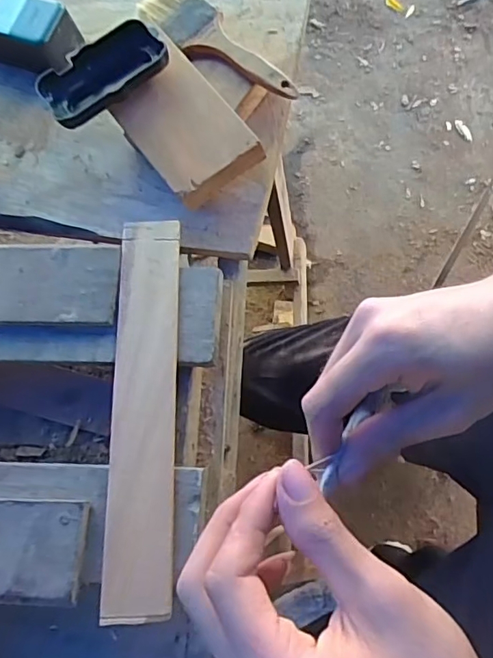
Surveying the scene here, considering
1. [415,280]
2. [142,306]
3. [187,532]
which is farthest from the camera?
[415,280]

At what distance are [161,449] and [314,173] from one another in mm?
946

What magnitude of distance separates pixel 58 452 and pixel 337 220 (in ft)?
2.803

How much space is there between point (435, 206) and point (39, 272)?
0.938m

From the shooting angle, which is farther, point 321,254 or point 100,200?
point 321,254

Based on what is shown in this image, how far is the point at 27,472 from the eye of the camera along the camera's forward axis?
41.9 cm

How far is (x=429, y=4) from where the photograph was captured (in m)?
1.280

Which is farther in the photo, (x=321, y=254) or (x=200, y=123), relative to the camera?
(x=321, y=254)

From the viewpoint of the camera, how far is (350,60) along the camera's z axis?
1.271 metres

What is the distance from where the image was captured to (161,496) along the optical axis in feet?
1.285

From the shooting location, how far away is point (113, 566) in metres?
0.380

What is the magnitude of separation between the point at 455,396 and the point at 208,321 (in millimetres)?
227

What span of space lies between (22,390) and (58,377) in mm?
31

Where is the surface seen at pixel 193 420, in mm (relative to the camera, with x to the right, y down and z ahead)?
(-40, 73, 437)

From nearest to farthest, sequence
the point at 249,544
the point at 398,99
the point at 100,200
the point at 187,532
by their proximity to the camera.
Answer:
the point at 249,544 → the point at 187,532 → the point at 100,200 → the point at 398,99

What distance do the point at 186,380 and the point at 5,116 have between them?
13.24 inches

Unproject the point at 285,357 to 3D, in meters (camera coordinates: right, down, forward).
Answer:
(0.047, 0.032, 0.606)

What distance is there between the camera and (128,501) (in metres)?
0.390

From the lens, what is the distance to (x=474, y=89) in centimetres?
121.7

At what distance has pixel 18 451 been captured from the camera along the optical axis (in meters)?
0.486

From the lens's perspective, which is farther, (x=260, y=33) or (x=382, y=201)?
(x=382, y=201)

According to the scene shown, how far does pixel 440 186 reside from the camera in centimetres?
115.7

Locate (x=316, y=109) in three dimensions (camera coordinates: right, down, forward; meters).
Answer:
(0.171, -0.525, 1.254)
